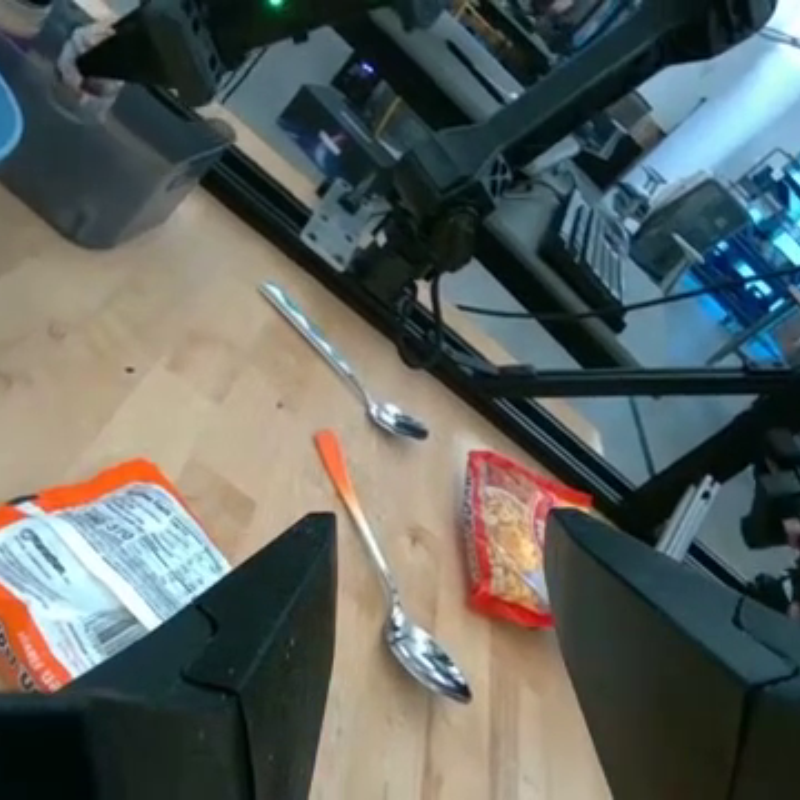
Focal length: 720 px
The orange ramen packet at pixel (61, 574) lies to the gripper's left.
In the gripper's camera frame, the direction toward the orange ramen packet at pixel (61, 574) is down.
Along the gripper's pointing direction, the orange ramen packet at pixel (61, 574) lies ahead of the fingertips by 5.7 inches.
